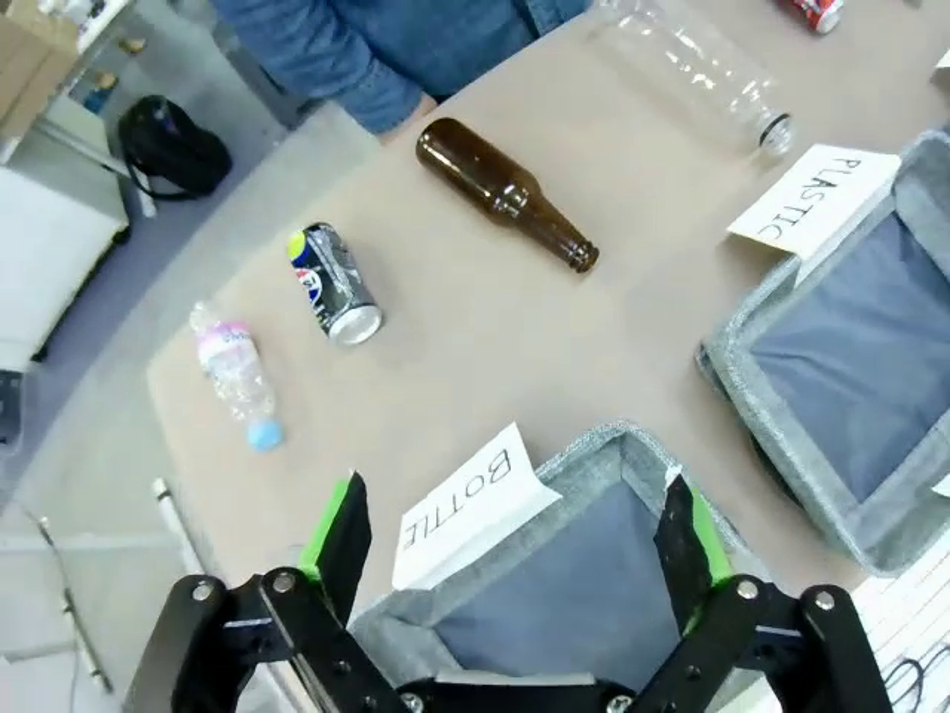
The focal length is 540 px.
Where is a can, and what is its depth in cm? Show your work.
Location: (345, 308)
Endpoints: (309, 298), (358, 272)
Size in the image = sqrt((358 - 309)^2 + (298 - 272)^2) = 55 px
Actual size: about 5.0 cm
Depth = focal length * actual size / size in the image = 540 * 5.0 / 55 = 49.1 cm
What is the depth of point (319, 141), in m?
1.616
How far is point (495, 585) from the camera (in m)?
0.418
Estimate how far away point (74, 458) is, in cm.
173.8
